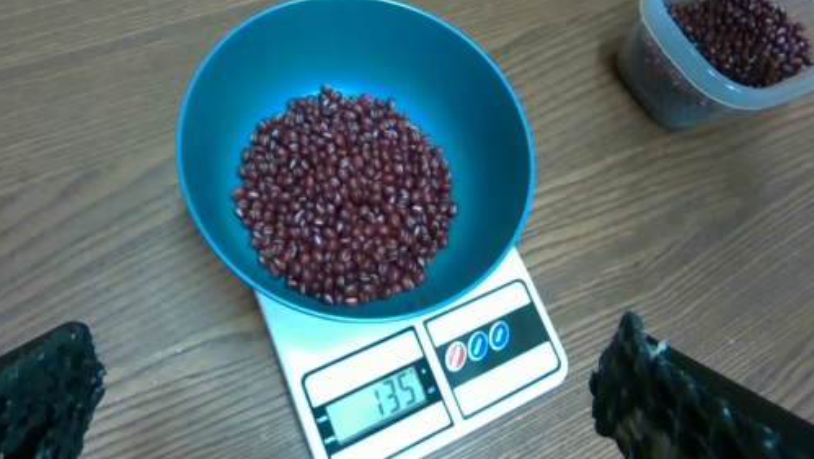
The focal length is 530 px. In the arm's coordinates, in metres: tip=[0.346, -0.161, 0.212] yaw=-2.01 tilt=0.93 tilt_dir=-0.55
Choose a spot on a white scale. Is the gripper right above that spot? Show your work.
White scale: pixel (402, 384)
Going straight down, the gripper lands at: (297, 401)
Gap right in the picture ≈ 0.055 m
Gap up in the picture ≈ 0.009 m
Picture right, in the arm's axes = (cos(yaw), sin(yaw)) = (cos(-2.01), sin(-2.01)) = (-0.425, -0.905)
Picture up, in the arm's axes = (-sin(yaw), cos(yaw)) = (0.905, -0.425)
Move = gap right * picture right + gap up * picture up = 0.055 * (-0.425, -0.905) + 0.009 * (0.905, -0.425) = (-0.015, -0.054) m
Goal = tip + move = (0.346, -0.161) + (-0.015, -0.054) = (0.331, -0.215) m
Length of the move = sqrt((-0.015)^2 + (-0.054)^2) = 0.056 m
Lined up (within 0.02 m)? 0.056 >= 0.02, so no
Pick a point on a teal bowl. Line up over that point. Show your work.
Teal bowl: pixel (359, 43)
Going straight down, the gripper lands at: (297, 401)
Gap right in the picture ≈ 0.021 m
Gap up in the picture ≈ 0.184 m
Picture right, in the arm's axes = (cos(yaw), sin(yaw)) = (cos(-2.01), sin(-2.01)) = (-0.425, -0.905)
Picture up, in the arm's axes = (-sin(yaw), cos(yaw)) = (0.905, -0.425)
Move = gap right * picture right + gap up * picture up = 0.021 * (-0.425, -0.905) + 0.184 * (0.905, -0.425) = (0.158, -0.097) m
Goal = tip + move = (0.346, -0.161) + (0.158, -0.097) = (0.504, -0.258) m
Length of the move = sqrt(0.158^2 + (-0.097)^2) = 0.185 m
Already lined up (within 0.02 m)? 0.185 >= 0.02, so no
